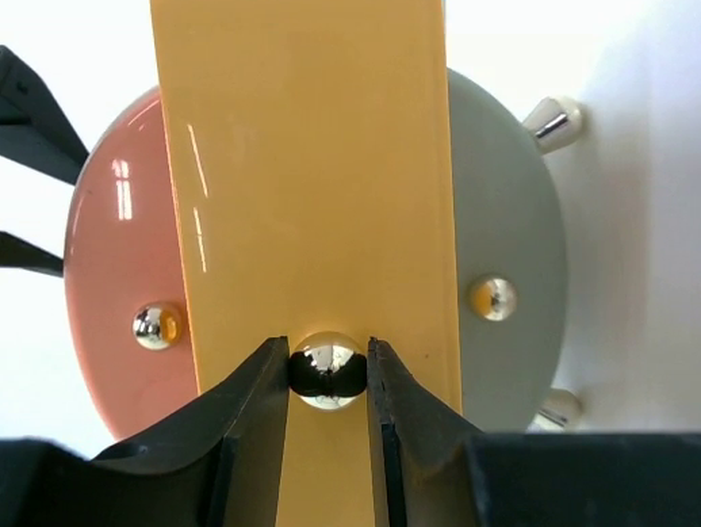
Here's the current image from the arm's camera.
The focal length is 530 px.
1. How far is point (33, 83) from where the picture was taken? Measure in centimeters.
24.6 centimeters
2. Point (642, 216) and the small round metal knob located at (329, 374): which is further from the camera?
point (642, 216)
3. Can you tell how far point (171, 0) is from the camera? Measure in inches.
5.0 inches
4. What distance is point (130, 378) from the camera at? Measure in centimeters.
24.8 centimeters
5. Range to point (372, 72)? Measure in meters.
0.133 meters
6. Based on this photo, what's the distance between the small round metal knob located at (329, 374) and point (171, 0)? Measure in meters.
0.099 meters
